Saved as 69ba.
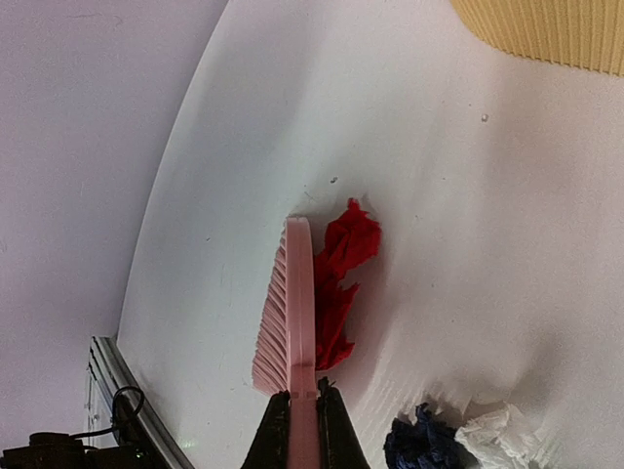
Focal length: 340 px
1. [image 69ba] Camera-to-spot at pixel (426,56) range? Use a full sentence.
The z-distance from the camera to the spot at pixel (426,56) is 17cm.
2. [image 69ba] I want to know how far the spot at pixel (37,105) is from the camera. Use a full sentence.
The z-distance from the camera to the spot at pixel (37,105) is 26cm.
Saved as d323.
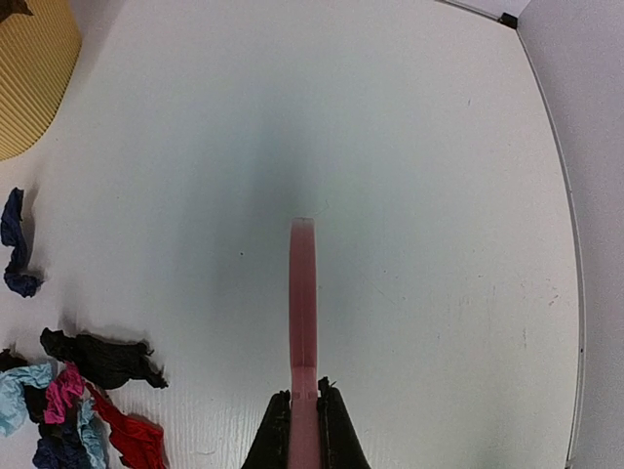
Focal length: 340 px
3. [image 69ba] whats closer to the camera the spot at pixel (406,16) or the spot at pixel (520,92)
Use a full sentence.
Comparing the spot at pixel (406,16) with the spot at pixel (520,92), the nearer to the camera is the spot at pixel (520,92).
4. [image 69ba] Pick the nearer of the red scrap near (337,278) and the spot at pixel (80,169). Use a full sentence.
Out of the red scrap near (337,278) and the spot at pixel (80,169), closest to the camera is the red scrap near (337,278).
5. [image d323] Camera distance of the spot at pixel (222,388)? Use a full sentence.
The range from the camera to the spot at pixel (222,388) is 23cm.
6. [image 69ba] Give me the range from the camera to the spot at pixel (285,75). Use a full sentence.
The z-distance from the camera to the spot at pixel (285,75) is 25cm.
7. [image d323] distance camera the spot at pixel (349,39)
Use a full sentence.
The spot at pixel (349,39) has a depth from the camera of 34cm.
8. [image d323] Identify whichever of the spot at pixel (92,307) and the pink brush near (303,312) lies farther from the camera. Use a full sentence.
Of the spot at pixel (92,307) and the pink brush near (303,312), the more distant from the viewpoint is the spot at pixel (92,307).
